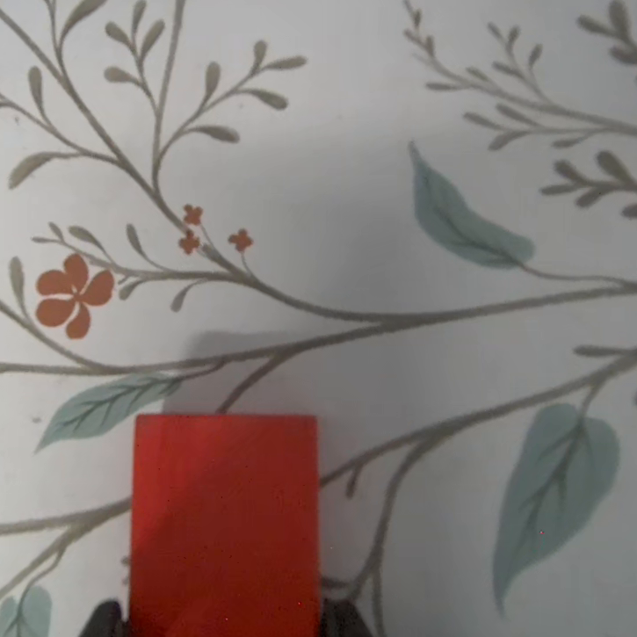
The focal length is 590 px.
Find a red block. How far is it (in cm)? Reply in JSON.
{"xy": [224, 585], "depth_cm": 8.4}
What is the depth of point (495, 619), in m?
0.095
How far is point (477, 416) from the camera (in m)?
0.100
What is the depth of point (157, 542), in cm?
8.5
